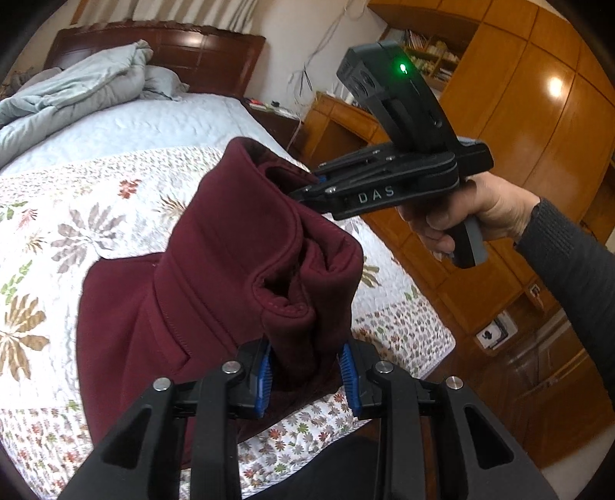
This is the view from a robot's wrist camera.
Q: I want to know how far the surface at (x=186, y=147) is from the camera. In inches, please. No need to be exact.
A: about 23 in
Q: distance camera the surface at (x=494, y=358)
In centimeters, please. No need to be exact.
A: about 108 cm
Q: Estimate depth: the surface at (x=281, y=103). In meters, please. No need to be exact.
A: about 1.72 m
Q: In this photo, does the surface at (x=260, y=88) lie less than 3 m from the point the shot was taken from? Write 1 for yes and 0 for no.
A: 1
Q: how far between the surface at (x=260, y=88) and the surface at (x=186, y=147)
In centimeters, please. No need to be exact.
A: about 145 cm
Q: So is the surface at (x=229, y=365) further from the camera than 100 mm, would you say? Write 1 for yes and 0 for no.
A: 0
